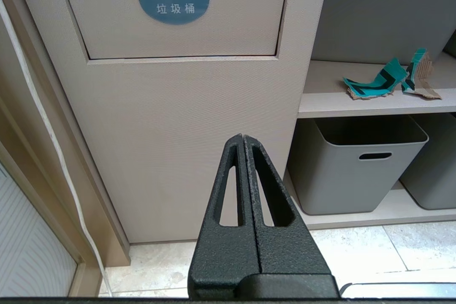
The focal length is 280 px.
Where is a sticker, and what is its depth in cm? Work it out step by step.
Pixel: (173, 12)
Edge pixels: (145, 12), (204, 12)
Size in pixels = 204 - 145 = 59 px
Real size: about 8.4 cm
Distance from the camera = focal length * real size / size in pixels = 280 * 8.4 / 59 = 39.9 cm
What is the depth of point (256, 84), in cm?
47.1
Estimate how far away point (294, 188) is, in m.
0.899
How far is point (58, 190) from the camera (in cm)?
54.4
